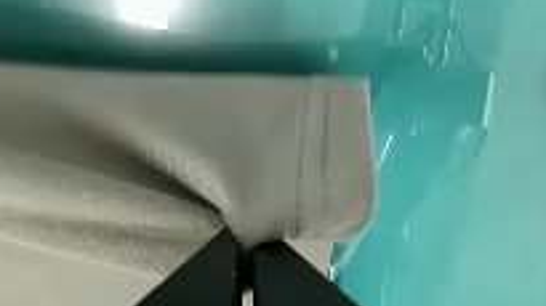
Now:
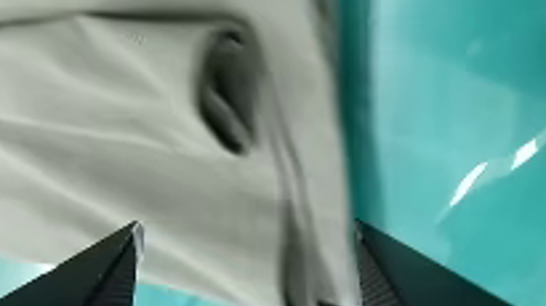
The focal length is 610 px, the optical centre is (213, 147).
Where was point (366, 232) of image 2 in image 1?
on the gripper
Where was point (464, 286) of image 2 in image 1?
on the gripper
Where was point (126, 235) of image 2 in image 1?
on the gripper
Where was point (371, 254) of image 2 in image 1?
on the gripper
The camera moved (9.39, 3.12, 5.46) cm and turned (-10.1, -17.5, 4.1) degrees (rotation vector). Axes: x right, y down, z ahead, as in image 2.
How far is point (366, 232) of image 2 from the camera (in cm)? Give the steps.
Same point in image 1: it moves with the camera, so can't triangulate
Depth by eye ≈ 15.4 cm
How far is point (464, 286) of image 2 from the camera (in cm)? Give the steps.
Same point in image 1: it moves with the camera, so can't triangulate
Depth by eye ≈ 12.1 cm
